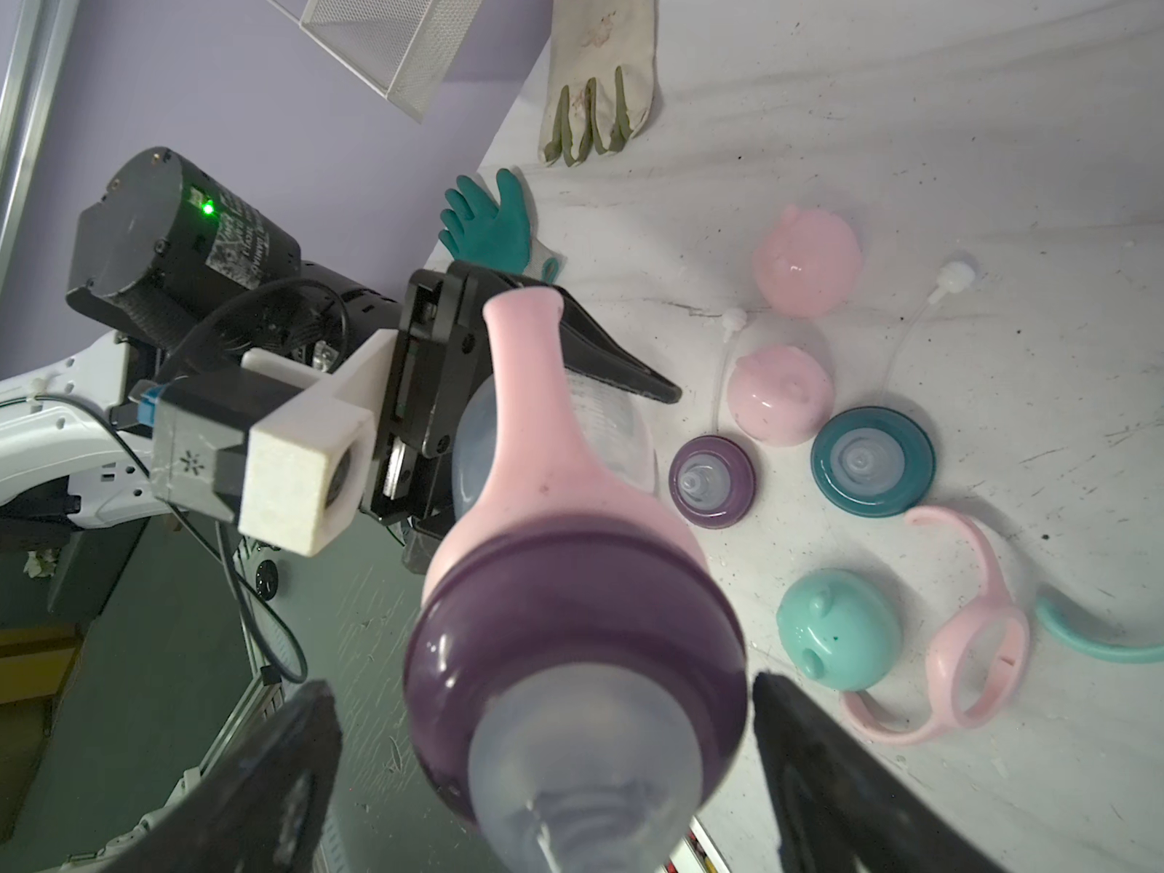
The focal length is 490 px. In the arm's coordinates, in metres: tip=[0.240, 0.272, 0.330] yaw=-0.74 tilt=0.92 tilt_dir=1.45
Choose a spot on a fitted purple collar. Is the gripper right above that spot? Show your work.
Fitted purple collar: at (575, 627)
Where the gripper would land: (541, 705)
Gap right in the image ≈ 0.018 m
Gap up in the image ≈ 0.017 m
Image right, in the arm's axes = (cos(yaw), sin(yaw)) = (cos(-0.74), sin(-0.74)) = (0.738, -0.674)
Image up, in the arm's axes = (-sin(yaw), cos(yaw)) = (0.674, 0.738)
Move = gap right × image right + gap up × image up = 0.018 × (0.738, -0.674) + 0.017 × (0.674, 0.738) = (0.025, 0.000) m
New position = tip + move = (0.240, 0.272) + (0.025, 0.000) = (0.265, 0.272) m
Length of the move = √(0.025² + 0.000²) = 0.025 m
Lined up (within 0.02 m)? 0.025 ≥ 0.02, so no
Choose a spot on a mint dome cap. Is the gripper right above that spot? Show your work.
Mint dome cap: at (839, 627)
Where the gripper would land: (541, 705)
Gap right in the image ≈ 0.019 m
Gap up in the image ≈ -0.010 m (as if seen from straight overhead; perspective puts the point's pixel above the landing spot)
Image right, in the arm's axes = (cos(yaw), sin(yaw)) = (cos(-0.74), sin(-0.74)) = (0.738, -0.674)
Image up, in the arm's axes = (-sin(yaw), cos(yaw)) = (0.674, 0.738)
Move = gap right × image right + gap up × image up = 0.019 × (0.738, -0.674) + (-0.010) × (0.674, 0.738) = (0.007, -0.020) m
New position = tip + move = (0.240, 0.272) + (0.007, -0.020) = (0.247, 0.252) m
Length of the move = √(0.007² + (-0.020)²) = 0.021 m
Lined up (within 0.02 m)? 0.021 ≥ 0.02, so no
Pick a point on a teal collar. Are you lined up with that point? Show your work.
Teal collar: at (872, 460)
Where the gripper would land: (541, 705)
Gap right in the image ≈ 0.046 m
Gap up in the image ≈ 0.084 m
Image right, in the arm's axes = (cos(yaw), sin(yaw)) = (cos(-0.74), sin(-0.74)) = (0.738, -0.674)
Image up, in the arm's axes = (-sin(yaw), cos(yaw)) = (0.674, 0.738)
Move = gap right × image right + gap up × image up = 0.046 × (0.738, -0.674) + 0.084 × (0.674, 0.738) = (0.091, 0.031) m
New position = tip + move = (0.240, 0.272) + (0.091, 0.031) = (0.331, 0.303) m
Length of the move = √(0.091² + 0.031²) = 0.096 m
Lined up (within 0.02 m)? 0.096 ≥ 0.02, so no
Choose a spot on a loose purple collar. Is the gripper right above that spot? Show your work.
Loose purple collar: at (712, 479)
Where the gripper would land: (541, 705)
Gap right in the image ≈ -0.057 m (as if seen from straight overhead; perspective puts the point's pixel right of the landing spot)
Gap up in the image ≈ 0.080 m
Image right, in the arm's axes = (cos(yaw), sin(yaw)) = (cos(-0.74), sin(-0.74)) = (0.738, -0.674)
Image up, in the arm's axes = (-sin(yaw), cos(yaw)) = (0.674, 0.738)
Move = gap right × image right + gap up × image up = -0.057 × (0.738, -0.674) + 0.080 × (0.674, 0.738) = (0.012, 0.097) m
New position = tip + move = (0.240, 0.272) + (0.012, 0.097) = (0.252, 0.369) m
Length of the move = √(0.012² + 0.097²) = 0.098 m
Lined up (within 0.02 m)? 0.098 ≥ 0.02, so no
